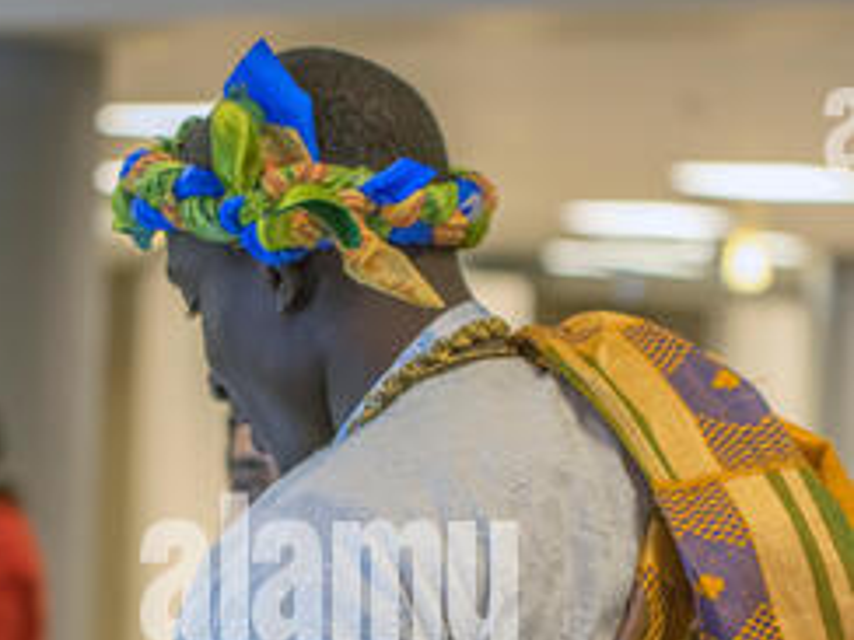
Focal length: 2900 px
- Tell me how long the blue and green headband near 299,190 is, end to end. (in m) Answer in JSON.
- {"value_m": 0.26}
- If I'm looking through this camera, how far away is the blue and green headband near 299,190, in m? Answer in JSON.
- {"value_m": 2.08}
